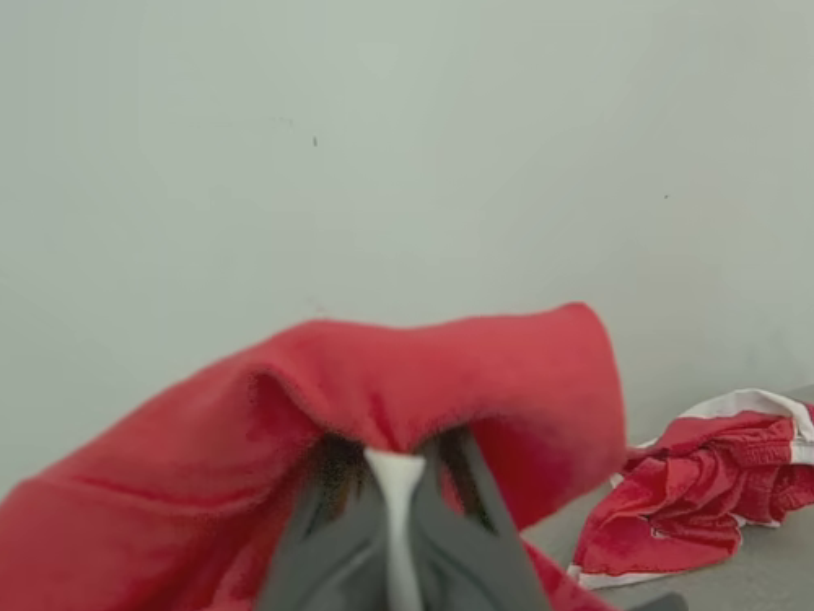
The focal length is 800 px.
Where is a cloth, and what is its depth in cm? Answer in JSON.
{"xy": [741, 465], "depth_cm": 55.2}
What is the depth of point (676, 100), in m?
0.99
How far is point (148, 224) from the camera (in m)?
0.65
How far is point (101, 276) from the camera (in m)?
0.64
